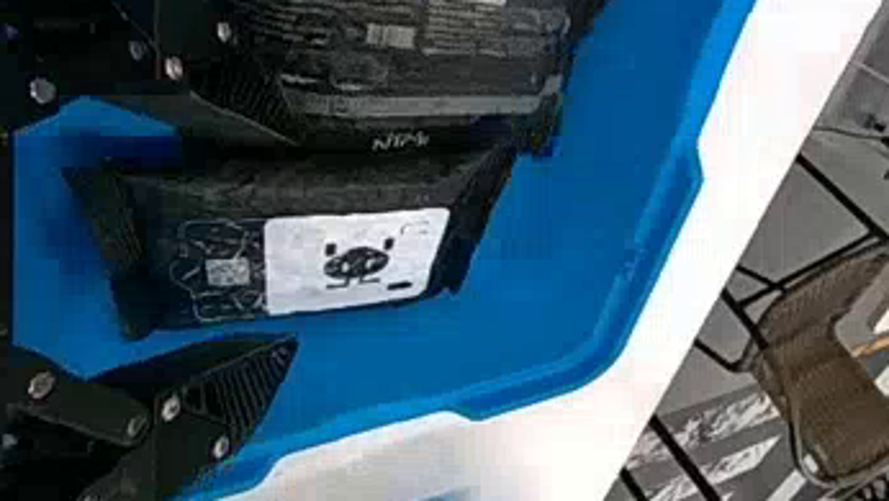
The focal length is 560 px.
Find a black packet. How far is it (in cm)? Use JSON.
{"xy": [247, 237], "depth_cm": 19.1}
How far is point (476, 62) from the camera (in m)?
0.199
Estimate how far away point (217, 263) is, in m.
0.193
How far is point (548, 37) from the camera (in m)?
0.206
